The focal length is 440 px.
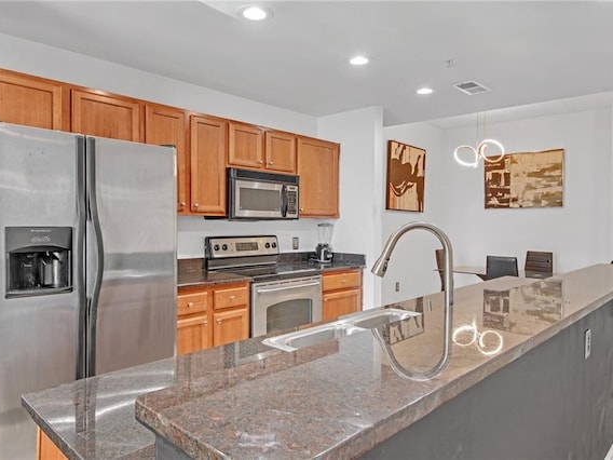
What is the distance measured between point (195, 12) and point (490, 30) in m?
1.70

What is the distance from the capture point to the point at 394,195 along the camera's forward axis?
5797mm

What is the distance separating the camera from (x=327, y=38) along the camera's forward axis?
270 cm

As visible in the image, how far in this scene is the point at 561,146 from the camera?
577 centimetres

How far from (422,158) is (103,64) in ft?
14.9

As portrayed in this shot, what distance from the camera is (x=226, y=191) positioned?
3.58 meters

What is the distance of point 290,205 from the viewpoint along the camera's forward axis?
406 cm

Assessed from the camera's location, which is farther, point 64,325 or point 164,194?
point 164,194

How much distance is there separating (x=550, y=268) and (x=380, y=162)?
2771 mm

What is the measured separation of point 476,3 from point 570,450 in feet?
7.00

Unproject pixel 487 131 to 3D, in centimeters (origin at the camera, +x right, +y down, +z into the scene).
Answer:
(268, -146, 646)

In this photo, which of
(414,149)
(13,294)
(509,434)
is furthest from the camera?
(414,149)

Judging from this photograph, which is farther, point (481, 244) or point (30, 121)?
point (481, 244)

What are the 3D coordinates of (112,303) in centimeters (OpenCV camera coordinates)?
(-104, 40, 235)

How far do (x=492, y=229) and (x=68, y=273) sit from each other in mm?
5797

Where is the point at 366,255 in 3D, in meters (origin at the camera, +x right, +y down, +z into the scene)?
(0.60, 0.25, 4.35)

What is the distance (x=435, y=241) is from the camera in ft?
21.9

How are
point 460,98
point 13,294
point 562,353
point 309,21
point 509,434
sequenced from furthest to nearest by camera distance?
point 460,98
point 309,21
point 13,294
point 562,353
point 509,434

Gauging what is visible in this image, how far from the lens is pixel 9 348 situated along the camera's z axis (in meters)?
2.00

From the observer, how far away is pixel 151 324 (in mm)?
2544

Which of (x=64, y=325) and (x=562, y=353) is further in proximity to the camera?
(x=64, y=325)

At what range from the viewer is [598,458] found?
2.18 meters

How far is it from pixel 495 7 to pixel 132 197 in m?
2.20
